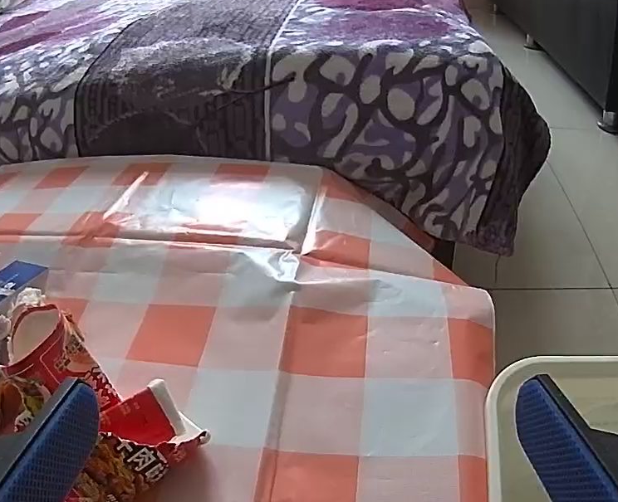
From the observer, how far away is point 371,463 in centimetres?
27.2

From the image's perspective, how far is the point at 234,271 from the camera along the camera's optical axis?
39.8cm

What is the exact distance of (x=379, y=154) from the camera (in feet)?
1.861

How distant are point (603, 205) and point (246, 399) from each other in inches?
34.14

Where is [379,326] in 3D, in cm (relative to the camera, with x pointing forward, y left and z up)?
(35.4, -4.9, -5.3)

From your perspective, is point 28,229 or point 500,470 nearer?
point 500,470

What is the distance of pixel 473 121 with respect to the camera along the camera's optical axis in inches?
21.10

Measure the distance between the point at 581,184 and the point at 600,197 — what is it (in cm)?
5.4

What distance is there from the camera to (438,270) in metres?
0.435

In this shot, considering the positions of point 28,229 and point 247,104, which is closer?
point 28,229

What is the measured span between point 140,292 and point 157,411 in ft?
0.484

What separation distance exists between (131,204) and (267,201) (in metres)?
0.137

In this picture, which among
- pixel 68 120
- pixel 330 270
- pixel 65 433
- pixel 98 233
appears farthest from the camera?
pixel 68 120

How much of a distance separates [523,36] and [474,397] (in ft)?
6.343

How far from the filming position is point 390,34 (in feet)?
2.003

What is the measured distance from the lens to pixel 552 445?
90 millimetres

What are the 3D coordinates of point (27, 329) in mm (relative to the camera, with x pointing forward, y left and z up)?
(267, 165, -47)

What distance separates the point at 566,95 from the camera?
52.03 inches

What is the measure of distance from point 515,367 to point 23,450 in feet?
0.985

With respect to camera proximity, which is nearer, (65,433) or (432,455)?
(65,433)

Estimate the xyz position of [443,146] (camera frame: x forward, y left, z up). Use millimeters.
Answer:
(534, -146, 113)

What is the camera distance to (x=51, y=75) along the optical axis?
0.638 meters

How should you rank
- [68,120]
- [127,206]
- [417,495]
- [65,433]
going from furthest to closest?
[68,120]
[127,206]
[417,495]
[65,433]
